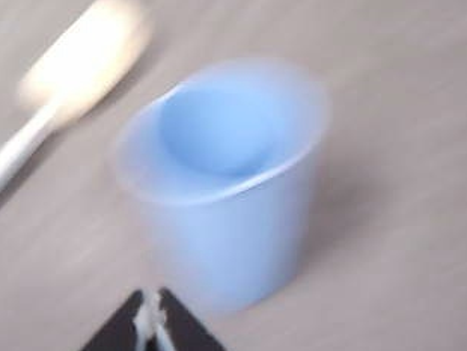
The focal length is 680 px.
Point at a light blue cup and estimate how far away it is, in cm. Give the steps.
Pixel: (216, 158)
Edge pixels: (193, 75), (290, 280)
Size in pixels = √((290 − 193)² + (280 − 75)²) = 227 px
True size ≈ 12.6 cm
Depth = focal length × true size / size in pixels = 680 × 12.6 / 227 = 37.7 cm
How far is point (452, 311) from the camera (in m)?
0.347
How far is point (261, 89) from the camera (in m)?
0.335
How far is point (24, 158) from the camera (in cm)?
49.0
